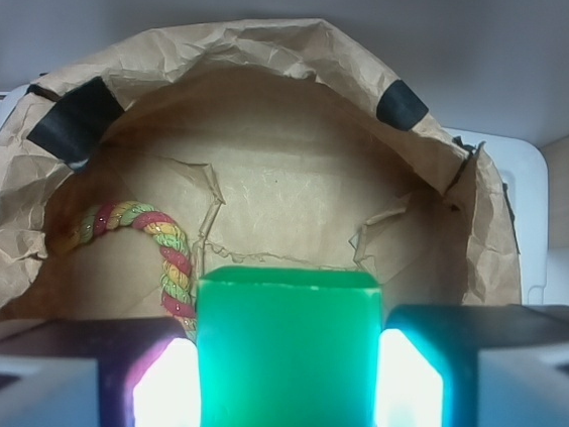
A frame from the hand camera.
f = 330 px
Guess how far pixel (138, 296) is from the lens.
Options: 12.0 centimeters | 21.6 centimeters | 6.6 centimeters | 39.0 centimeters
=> 21.6 centimeters
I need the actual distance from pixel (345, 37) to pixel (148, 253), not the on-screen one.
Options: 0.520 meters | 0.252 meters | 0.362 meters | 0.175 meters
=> 0.175 meters
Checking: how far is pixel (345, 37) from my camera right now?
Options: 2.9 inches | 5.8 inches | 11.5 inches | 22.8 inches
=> 5.8 inches
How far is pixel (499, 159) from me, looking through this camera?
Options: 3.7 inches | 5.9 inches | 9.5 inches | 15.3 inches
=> 9.5 inches
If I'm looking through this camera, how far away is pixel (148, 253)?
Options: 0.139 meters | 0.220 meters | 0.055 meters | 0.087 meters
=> 0.220 meters
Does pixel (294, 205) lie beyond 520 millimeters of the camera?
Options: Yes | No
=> No
